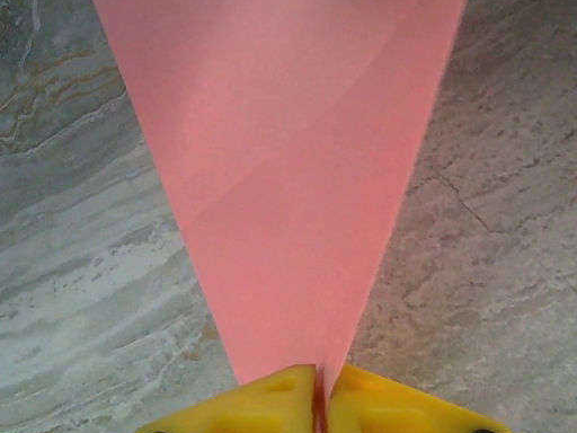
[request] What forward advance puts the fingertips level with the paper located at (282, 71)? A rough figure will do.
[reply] 5 cm
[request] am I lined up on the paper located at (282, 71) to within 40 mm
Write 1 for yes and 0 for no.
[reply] 0
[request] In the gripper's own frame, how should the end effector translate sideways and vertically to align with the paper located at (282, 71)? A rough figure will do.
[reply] left 1 cm, up 6 cm
